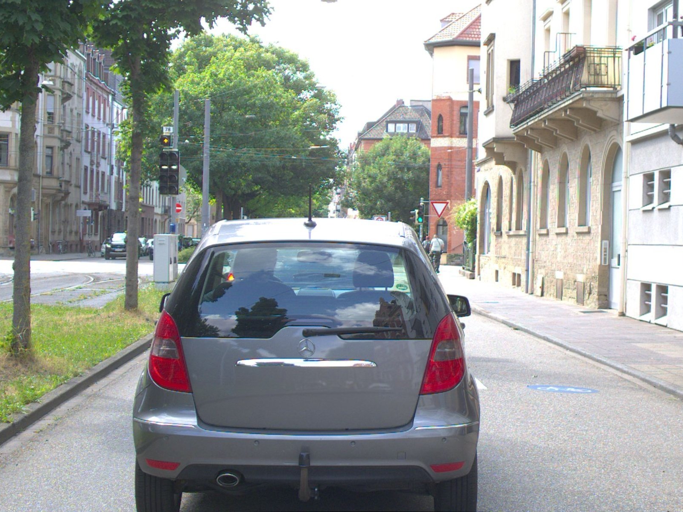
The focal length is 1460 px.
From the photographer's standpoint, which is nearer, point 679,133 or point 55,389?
point 55,389

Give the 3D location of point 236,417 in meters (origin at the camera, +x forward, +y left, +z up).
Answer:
(7.03, 0.50, -0.77)

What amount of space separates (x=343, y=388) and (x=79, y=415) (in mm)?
5685

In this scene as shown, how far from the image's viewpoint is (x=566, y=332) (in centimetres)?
2501

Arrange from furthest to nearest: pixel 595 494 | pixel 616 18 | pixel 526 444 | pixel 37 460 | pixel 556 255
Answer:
1. pixel 556 255
2. pixel 616 18
3. pixel 526 444
4. pixel 37 460
5. pixel 595 494

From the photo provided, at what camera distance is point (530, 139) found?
4072cm

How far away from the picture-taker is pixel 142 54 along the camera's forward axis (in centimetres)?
2355

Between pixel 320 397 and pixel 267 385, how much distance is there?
0.86ft

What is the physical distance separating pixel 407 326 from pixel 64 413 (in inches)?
233

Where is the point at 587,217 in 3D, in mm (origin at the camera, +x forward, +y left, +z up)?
(35394, -5954, 926)

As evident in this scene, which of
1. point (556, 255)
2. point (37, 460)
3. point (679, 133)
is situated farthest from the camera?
point (556, 255)

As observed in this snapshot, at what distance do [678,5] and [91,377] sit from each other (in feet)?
53.0

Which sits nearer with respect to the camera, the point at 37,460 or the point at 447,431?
the point at 447,431

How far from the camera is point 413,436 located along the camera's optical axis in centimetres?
707

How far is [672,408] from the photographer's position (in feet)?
45.7

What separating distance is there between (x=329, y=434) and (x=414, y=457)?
16.6 inches

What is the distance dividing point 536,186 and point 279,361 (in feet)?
129

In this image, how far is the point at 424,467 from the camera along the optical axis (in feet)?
22.9

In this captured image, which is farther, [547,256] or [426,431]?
[547,256]

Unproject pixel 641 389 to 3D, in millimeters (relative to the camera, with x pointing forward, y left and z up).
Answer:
(15620, -3215, -1424)

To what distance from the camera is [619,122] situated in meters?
31.6

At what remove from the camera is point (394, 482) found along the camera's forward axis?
698cm

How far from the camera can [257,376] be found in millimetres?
7029
